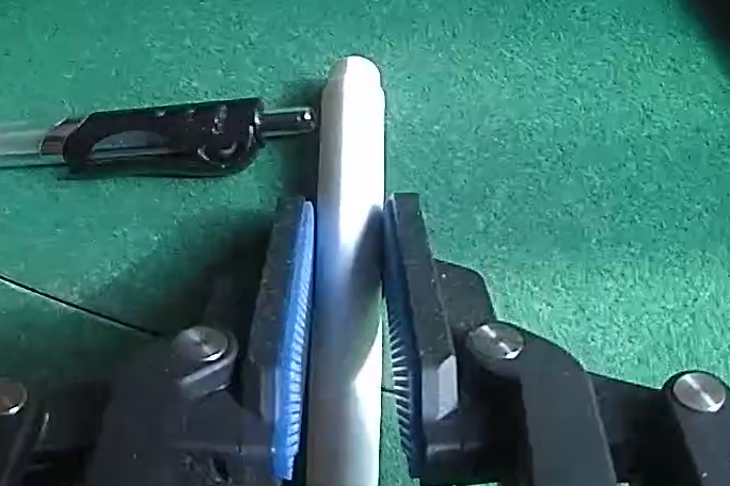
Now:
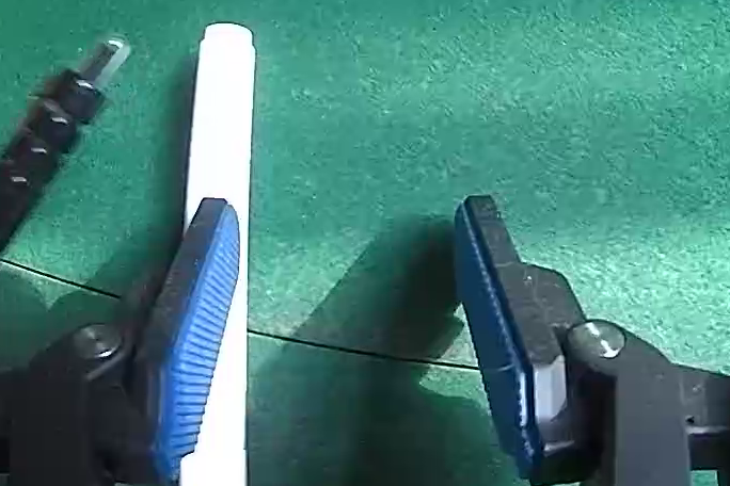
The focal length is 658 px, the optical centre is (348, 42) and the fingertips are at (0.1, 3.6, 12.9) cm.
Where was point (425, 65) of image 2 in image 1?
[315, 69]
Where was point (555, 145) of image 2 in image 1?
[438, 166]
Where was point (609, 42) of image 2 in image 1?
[506, 67]
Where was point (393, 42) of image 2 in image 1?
[287, 42]
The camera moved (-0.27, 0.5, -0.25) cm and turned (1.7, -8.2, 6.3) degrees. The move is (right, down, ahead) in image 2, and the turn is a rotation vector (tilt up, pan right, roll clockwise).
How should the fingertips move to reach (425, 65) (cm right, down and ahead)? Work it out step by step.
In image 1: (315, 69)
Lens distortion: small
Without the rotation = (315, 69) rotated by (-1.7, 8.2, -6.3) degrees = (413, 87)
Shift in y = 87 - 65 = 22 px
Pixels from centre = 87 - 42 = 45 px
Depth = (focal length · move down - pixels from centre · move ahead) / shift = (658 · 0.5 - 45 · (-0.25)) / 22 = (329 - (-11.25)) / 22 = 340.25 / 22 = 15.5 cm
Right of the camera = (x - centre x) · depth / focal length = (425 - 348) · 15.5 / 658 = 1.8 cm
Down from the camera = (y - centre y) · depth / focal length = (65 - 42) · 15.5 / 658 = 0.5 cm
From the fingertips = (right, down, depth) - fingertips = (1.8, 0.5, 15.5) - (0.1, 3.6, 12.9) = (1.7, -3.1, 2.6) cm
Between the fingers? no
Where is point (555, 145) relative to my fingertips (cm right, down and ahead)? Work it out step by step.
In image 1: (438, 166)
Lens distortion: small
Without the rotation = (438, 166) rotated by (-1.7, 8.2, -6.3) degrees = (552, 174)
Shift in y = 174 - 145 = 29 px
Pixels from centre = 174 - 42 = 132 px
Depth = (focal length · move down - pixels from centre · move ahead) / shift = (658 · 0.5 - 132 · (-0.25)) / 29 = (329 - (-33)) / 29 = 362 / 29 = 12.5 cm
Right of the camera ≈ 4.1 cm
Down from the camera ≈ 2.0 cm
From the fingertips = (right, down, depth) - fingertips = (4.1, 2.0, 12.5) - (0.1, 3.6, 12.9) = (4.0, -1.6, -0.4) cm
Between the fingers? maybe
